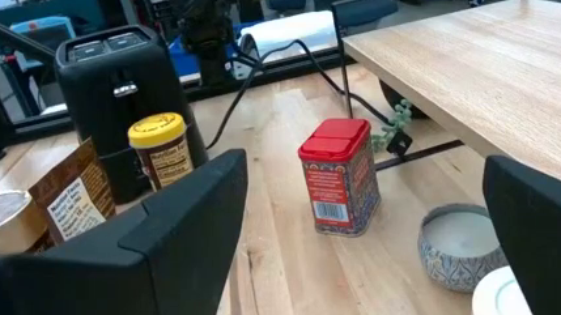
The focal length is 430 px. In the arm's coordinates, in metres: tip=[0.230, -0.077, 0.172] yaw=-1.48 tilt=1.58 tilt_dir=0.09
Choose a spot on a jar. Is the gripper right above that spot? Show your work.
Jar: pixel (157, 132)
Where the gripper would land: (387, 283)
Offset right in the image ~ -0.173 m
Offset up in the image ~ 0.238 m
Image right, in the arm's axes = (cos(yaw), sin(yaw)) = (cos(-1.48), sin(-1.48)) = (0.091, -0.996)
Image up, in the arm's axes = (-sin(yaw), cos(yaw)) = (0.996, 0.091)
Move = offset right * image right + offset up * image up = -0.173 * (0.091, -0.996) + 0.238 * (0.996, 0.091) = (0.221, 0.194) m
Target = tip + move = (0.230, -0.077) + (0.221, 0.194) = (0.451, 0.117) m
Distance to move = sqrt(0.221**2 + 0.194**2) = 0.294 m
Lined up (within 0.02 m)? 0.294 >= 0.02, so no
